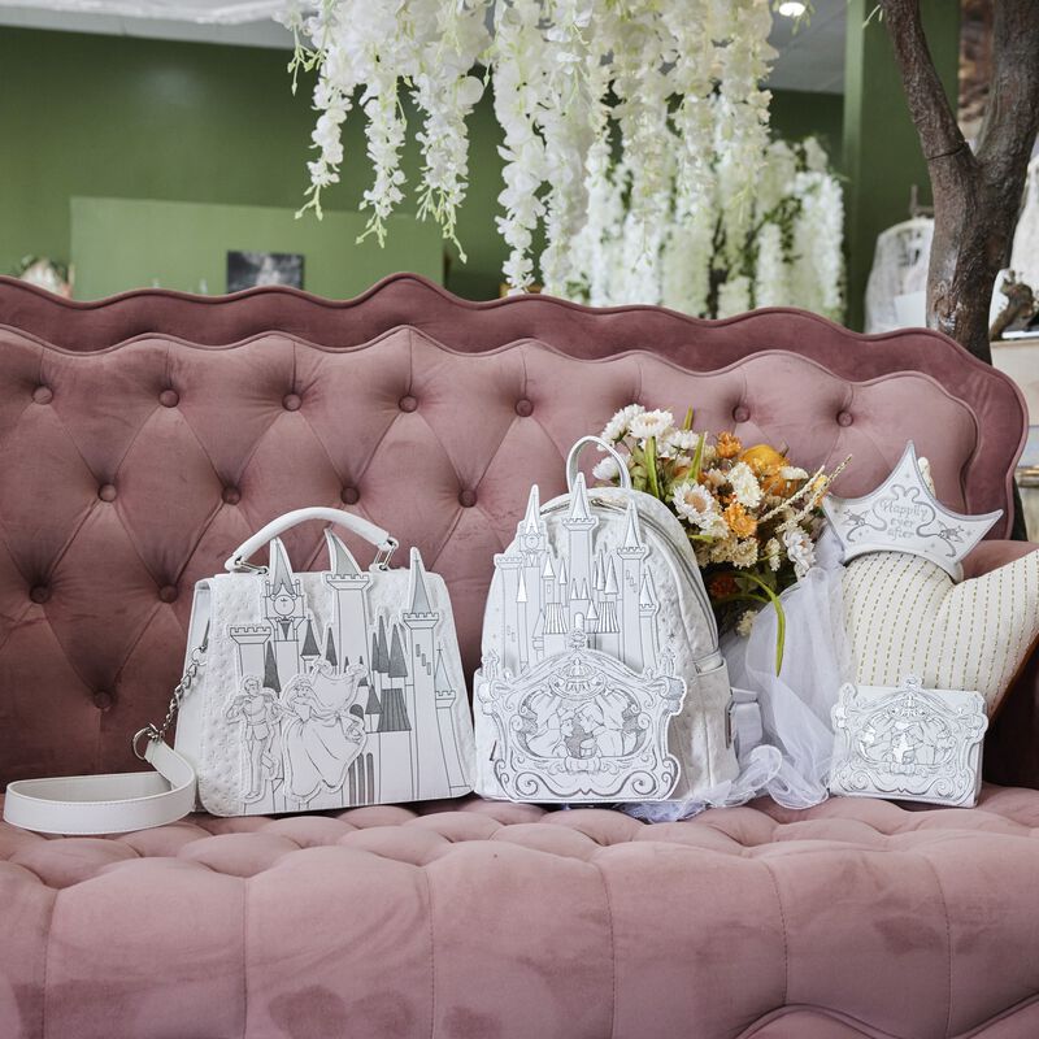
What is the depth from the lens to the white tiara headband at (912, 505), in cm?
142.5
